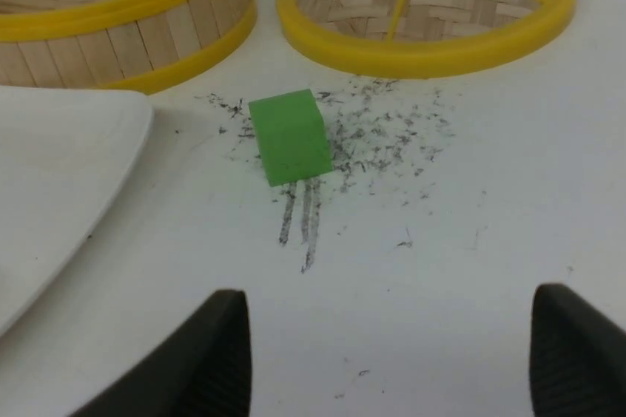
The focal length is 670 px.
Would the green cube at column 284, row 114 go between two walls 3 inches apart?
yes
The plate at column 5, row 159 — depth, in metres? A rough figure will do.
About 0.39 metres.
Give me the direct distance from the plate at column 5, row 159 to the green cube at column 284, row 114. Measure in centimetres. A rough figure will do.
Straight line: 17 centimetres.
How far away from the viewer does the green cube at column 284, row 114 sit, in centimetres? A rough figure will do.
35 centimetres from the camera.
